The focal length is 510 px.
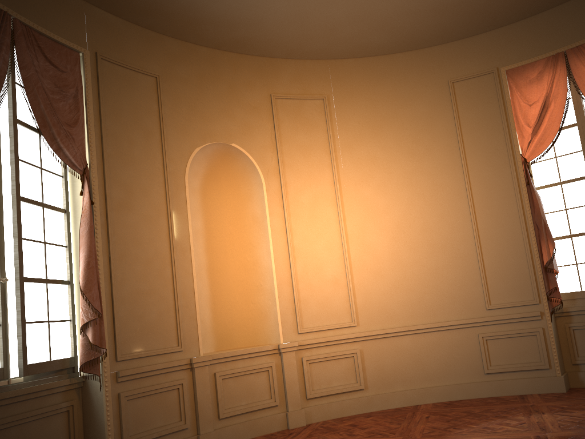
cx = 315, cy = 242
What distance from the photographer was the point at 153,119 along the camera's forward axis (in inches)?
200

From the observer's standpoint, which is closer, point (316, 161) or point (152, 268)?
point (152, 268)

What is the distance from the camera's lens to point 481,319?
5.80 m

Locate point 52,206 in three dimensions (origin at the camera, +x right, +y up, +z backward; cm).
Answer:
(-220, 31, -423)

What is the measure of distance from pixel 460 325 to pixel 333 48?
360 centimetres

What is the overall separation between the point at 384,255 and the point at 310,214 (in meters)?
1.00

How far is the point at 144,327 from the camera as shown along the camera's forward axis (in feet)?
15.1

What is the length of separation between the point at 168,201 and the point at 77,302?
128 cm

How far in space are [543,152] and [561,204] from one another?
64 centimetres

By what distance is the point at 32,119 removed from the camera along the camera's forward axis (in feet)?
13.6

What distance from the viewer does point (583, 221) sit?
569 centimetres

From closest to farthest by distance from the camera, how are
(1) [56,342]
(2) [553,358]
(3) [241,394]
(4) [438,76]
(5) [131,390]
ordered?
(1) [56,342]
(5) [131,390]
(3) [241,394]
(2) [553,358]
(4) [438,76]

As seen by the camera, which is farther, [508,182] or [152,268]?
[508,182]

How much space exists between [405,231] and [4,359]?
13.9ft

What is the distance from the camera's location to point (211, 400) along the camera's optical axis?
4.97 metres

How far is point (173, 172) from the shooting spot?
514 cm

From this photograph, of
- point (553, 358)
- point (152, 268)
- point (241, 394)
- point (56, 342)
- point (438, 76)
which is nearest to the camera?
point (56, 342)

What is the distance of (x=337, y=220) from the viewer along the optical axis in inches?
237

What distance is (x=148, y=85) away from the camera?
201 inches

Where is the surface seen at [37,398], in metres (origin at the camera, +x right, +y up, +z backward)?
(-2.12, -1.18, -3.85)

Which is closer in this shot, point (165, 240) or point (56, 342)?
point (56, 342)

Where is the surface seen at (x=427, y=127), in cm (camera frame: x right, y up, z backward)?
(137, 141, -622)

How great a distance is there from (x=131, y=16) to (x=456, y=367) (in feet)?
16.7
